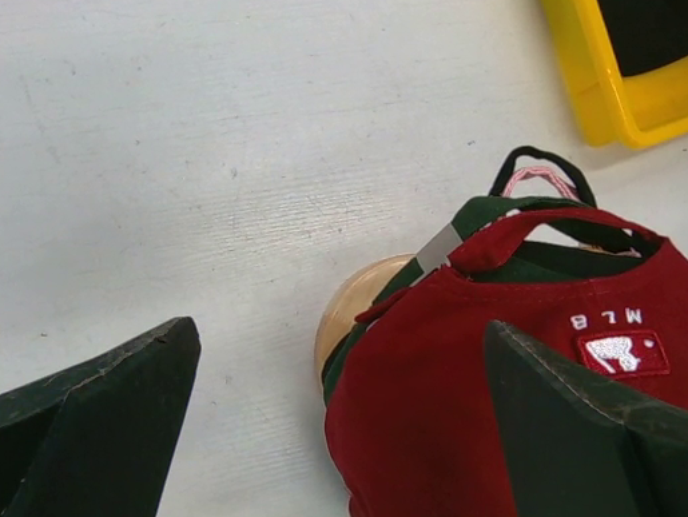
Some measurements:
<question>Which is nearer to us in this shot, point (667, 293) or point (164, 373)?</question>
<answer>point (164, 373)</answer>
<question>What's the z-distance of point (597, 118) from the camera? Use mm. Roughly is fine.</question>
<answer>436</answer>
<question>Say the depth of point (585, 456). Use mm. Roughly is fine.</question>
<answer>82</answer>
